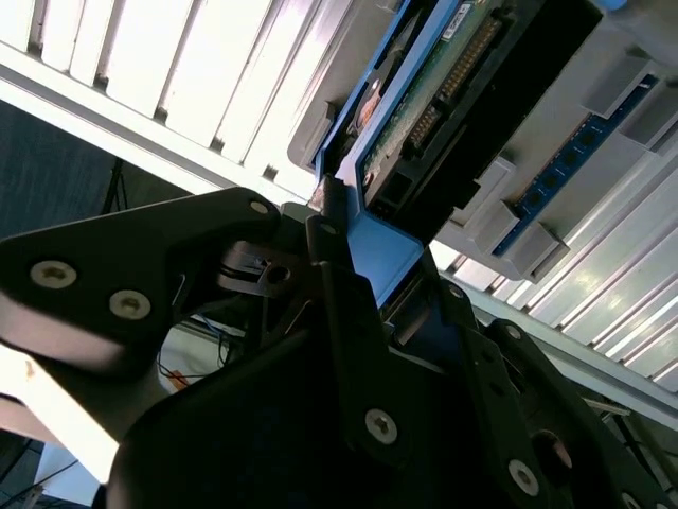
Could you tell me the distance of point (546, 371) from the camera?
107 millimetres

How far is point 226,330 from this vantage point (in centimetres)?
114.6

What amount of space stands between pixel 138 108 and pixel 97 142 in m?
0.040

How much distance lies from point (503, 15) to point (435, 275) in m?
0.072

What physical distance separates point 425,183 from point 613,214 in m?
0.255

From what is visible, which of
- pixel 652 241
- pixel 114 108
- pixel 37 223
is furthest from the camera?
pixel 37 223

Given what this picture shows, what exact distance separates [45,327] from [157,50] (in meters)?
0.243

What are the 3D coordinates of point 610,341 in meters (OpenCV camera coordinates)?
(0.241, 0.079, 0.366)

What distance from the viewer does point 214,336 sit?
4.281 feet

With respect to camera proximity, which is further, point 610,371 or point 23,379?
point 610,371

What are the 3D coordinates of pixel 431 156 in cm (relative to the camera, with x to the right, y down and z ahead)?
(2.6, -2.7, 11.8)

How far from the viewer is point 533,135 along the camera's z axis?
0.268 meters

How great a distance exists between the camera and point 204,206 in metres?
0.098

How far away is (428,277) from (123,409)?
0.091 metres

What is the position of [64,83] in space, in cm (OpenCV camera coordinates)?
(-17.3, -10.7, 26.3)

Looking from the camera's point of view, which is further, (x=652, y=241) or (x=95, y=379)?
(x=652, y=241)

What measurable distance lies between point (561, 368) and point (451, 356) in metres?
0.350

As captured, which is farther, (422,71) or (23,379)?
(422,71)

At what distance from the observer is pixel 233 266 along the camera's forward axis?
104 millimetres

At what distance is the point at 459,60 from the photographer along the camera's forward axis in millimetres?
109

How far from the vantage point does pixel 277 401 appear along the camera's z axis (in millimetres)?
67

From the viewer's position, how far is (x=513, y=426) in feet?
0.254

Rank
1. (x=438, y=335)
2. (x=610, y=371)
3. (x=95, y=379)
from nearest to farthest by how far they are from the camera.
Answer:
(x=95, y=379)
(x=438, y=335)
(x=610, y=371)
